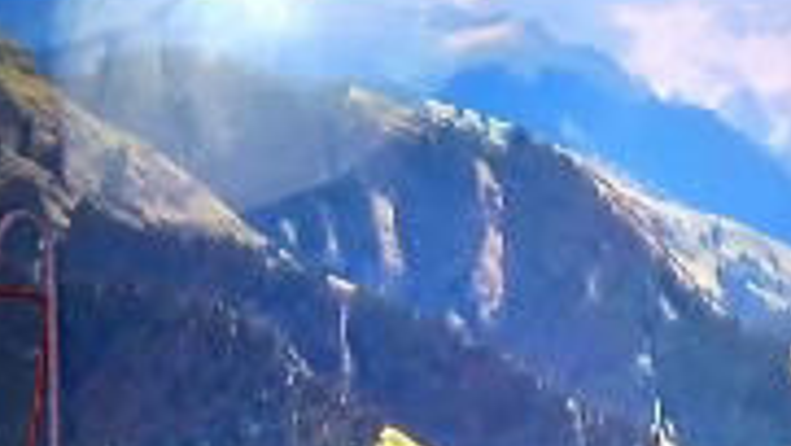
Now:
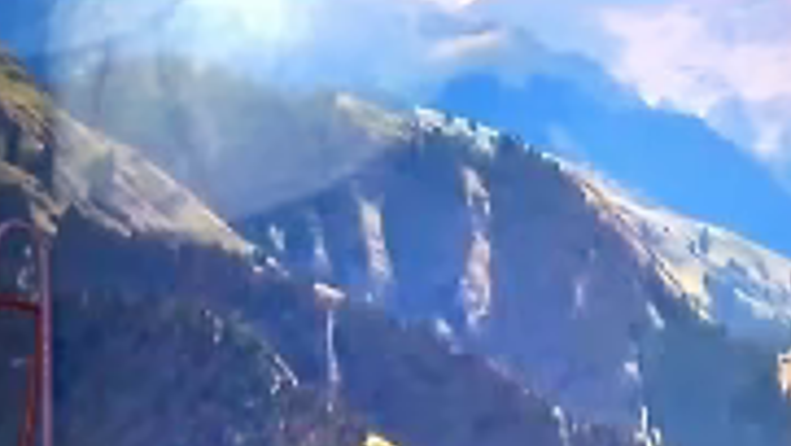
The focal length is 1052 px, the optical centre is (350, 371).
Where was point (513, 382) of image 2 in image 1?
[527, 375]
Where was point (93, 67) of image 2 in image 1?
[100, 61]
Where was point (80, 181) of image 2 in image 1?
[93, 174]
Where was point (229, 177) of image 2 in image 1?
[241, 169]
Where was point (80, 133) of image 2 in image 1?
[92, 126]
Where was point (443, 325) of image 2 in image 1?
[456, 318]
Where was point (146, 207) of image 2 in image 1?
[158, 200]
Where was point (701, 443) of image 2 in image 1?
[713, 435]
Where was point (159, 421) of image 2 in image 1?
[174, 414]
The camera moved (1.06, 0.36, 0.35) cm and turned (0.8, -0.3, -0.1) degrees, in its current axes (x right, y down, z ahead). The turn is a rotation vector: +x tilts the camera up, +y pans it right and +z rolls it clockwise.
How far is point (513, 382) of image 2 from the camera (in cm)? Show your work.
Match in image 1: (527, 375)
Lens distortion: small
With the camera's turn undone = (527, 375) rotated by (-0.8, 0.3, 0.1) degrees = (533, 390)
Parallax in x = 533 − 513 = 20 px
Pixels from centre = 533 − 350 = 183 px
Depth = (focal length × move right − pixels from centre × move ahead) ÷ parallax = (1052 × 1.06 − 183 × 0.35) ÷ 20 = (1115.12 − 64.05) ÷ 20 = 1051.07 ÷ 20 = 52.6 cm
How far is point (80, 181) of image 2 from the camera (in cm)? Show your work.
Match in image 1: (93, 174)
Lens distortion: small
With the camera's turn undone = (93, 174) rotated by (-0.8, 0.3, 0.1) degrees = (100, 189)
Parallax in x = 100 − 80 = 20 px
Pixels from centre = 100 − 350 = -250 px
Depth = (focal length × move right − pixels from centre × move ahead) ÷ parallax = (1052 × 1.06 − (-250) × 0.35) ÷ 20 = (1115.12 − (-87.5)) ÷ 20 = 1202.62 ÷ 20 = 60.1 cm
